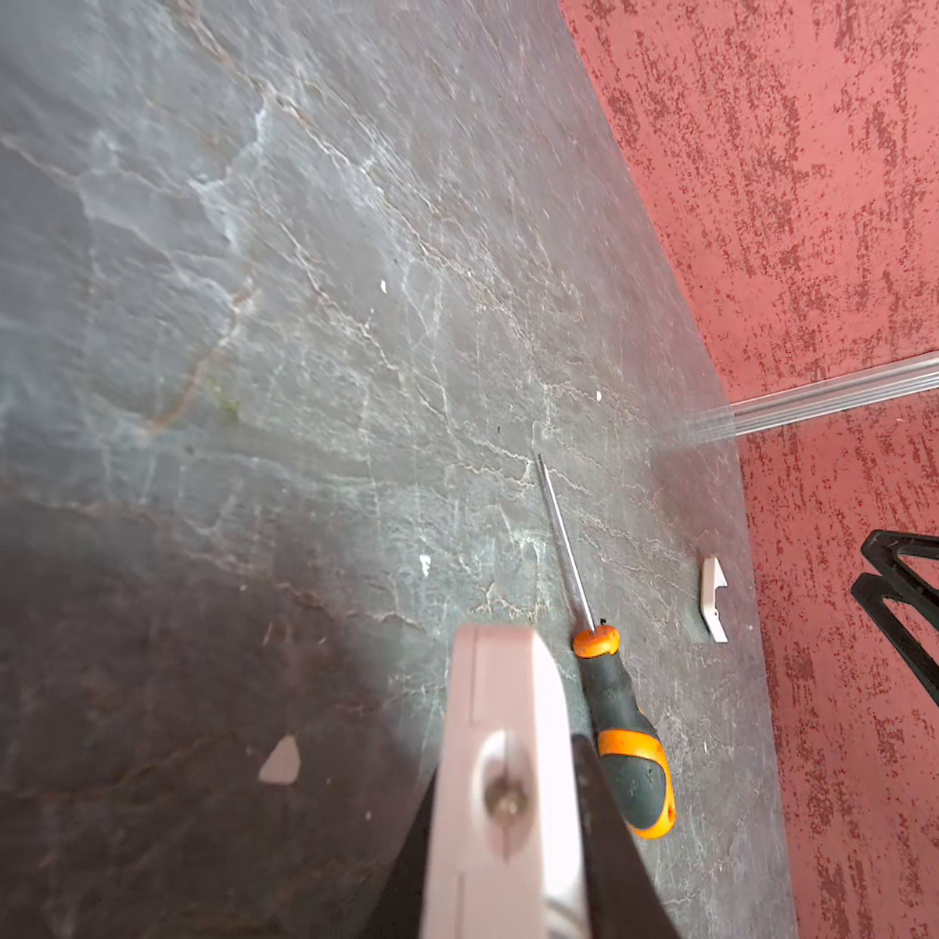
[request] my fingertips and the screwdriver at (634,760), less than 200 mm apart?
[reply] Yes.
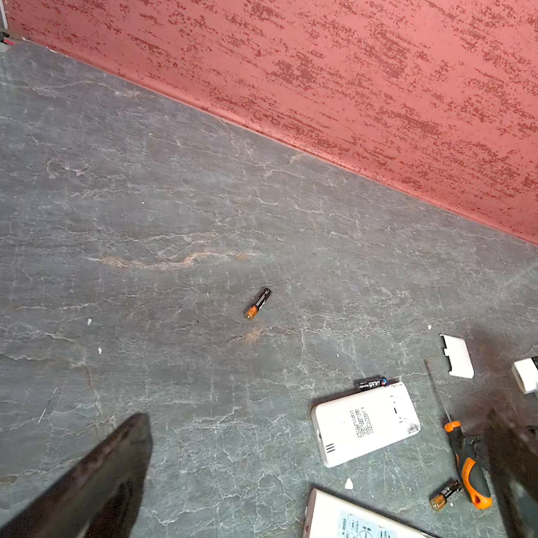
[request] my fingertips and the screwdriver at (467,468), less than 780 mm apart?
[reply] Yes.
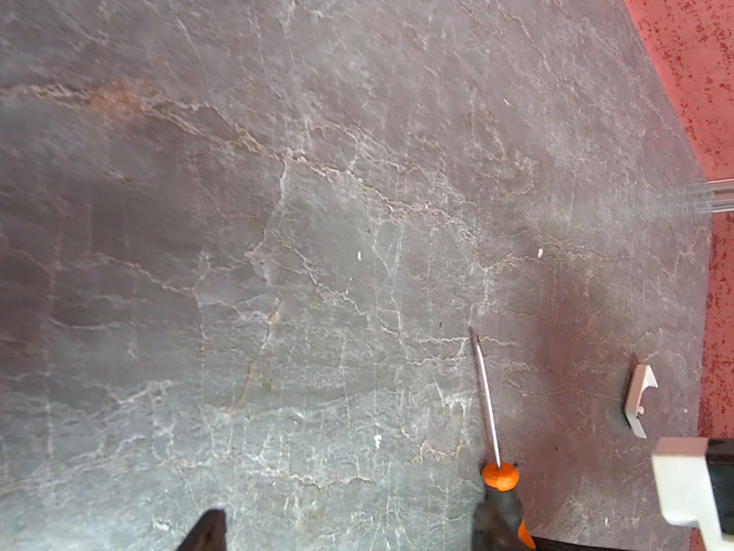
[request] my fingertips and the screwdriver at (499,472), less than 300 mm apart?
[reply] Yes.
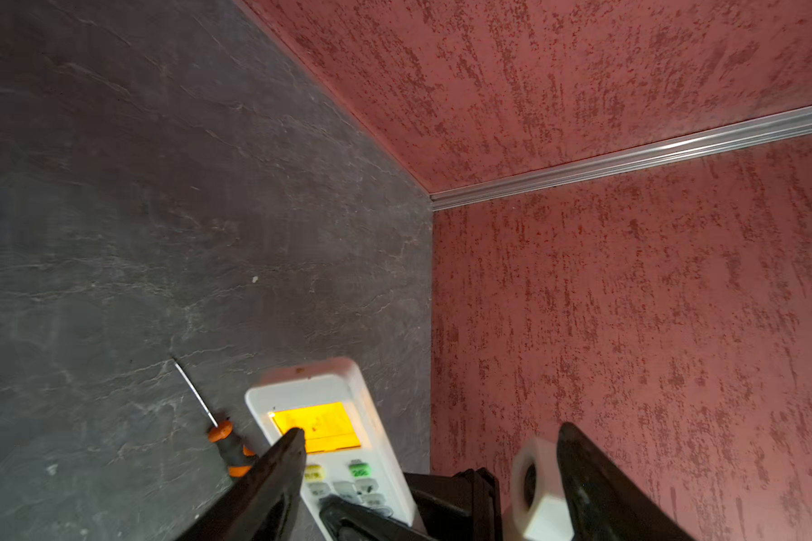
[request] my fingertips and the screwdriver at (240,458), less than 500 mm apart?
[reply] Yes.
